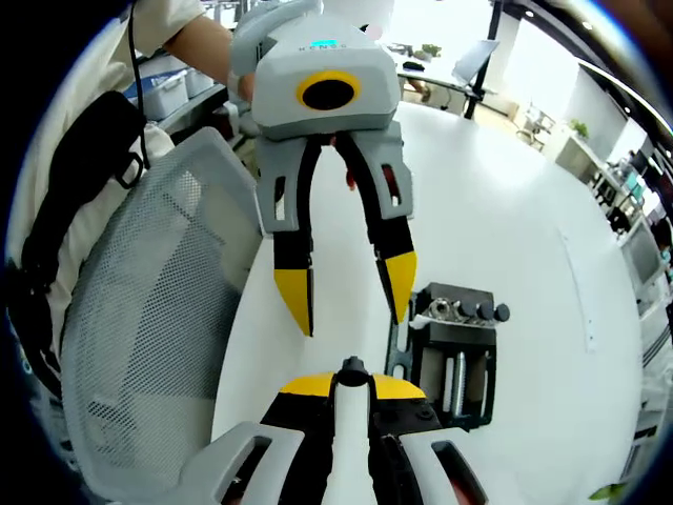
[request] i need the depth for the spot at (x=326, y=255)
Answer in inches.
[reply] I'd estimate 10.8 in.
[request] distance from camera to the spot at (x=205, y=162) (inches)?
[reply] It's roughly 8.2 in from the lens.
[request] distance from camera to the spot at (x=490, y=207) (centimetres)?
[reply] About 34.0 cm from the camera.
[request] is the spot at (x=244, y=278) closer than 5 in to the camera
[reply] no
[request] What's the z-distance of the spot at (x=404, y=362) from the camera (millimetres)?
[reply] Roughly 211 mm.
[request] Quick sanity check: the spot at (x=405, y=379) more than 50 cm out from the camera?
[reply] no
